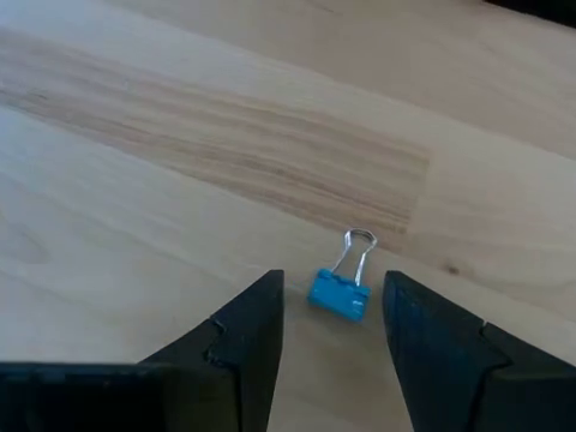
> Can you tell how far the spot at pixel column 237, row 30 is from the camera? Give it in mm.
122 mm, roughly.
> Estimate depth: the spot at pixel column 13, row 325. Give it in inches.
I'd say 4.3 in.
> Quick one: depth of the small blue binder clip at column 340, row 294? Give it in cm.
Its depth is about 10.2 cm.
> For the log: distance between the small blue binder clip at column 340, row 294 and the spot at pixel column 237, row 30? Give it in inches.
approx 3.4 in
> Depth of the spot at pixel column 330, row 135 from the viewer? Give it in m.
Its depth is about 0.113 m.
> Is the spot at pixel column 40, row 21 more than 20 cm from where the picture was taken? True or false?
false
